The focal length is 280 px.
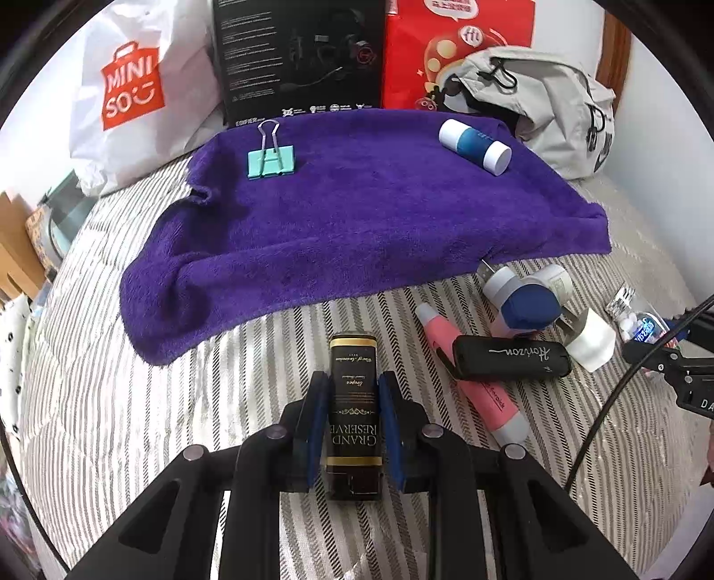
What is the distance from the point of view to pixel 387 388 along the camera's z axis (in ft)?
0.340

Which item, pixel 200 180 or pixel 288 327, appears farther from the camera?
pixel 200 180

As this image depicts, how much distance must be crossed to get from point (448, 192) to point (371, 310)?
133 mm

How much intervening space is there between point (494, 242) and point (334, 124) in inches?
8.22

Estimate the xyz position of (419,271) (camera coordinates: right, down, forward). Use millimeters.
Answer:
(37, -21, 149)

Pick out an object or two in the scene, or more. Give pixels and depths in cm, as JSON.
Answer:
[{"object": "teal binder clip", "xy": [271, 161], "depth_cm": 21.0}, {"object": "black Grand Reserve box", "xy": [354, 401], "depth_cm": 11.2}, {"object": "purple towel", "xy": [357, 213], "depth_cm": 18.6}, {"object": "blue-and-white tube", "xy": [475, 145], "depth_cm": 21.8}, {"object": "striped bed", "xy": [201, 401], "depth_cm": 12.0}]

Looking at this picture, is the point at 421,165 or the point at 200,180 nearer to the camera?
the point at 200,180

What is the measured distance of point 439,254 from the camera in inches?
5.60

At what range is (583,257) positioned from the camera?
0.178m

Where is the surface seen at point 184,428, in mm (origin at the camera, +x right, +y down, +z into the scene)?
(-86, 61, 111)

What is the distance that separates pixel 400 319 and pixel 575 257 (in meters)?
0.178

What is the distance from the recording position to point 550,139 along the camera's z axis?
0.229 meters

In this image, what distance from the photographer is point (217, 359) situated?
13.3 cm

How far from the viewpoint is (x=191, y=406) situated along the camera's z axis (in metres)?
0.119

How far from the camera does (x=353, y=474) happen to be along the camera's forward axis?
97 mm

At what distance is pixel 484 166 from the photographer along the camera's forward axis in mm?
224

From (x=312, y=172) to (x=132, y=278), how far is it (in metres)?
0.170

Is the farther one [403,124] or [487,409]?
[403,124]
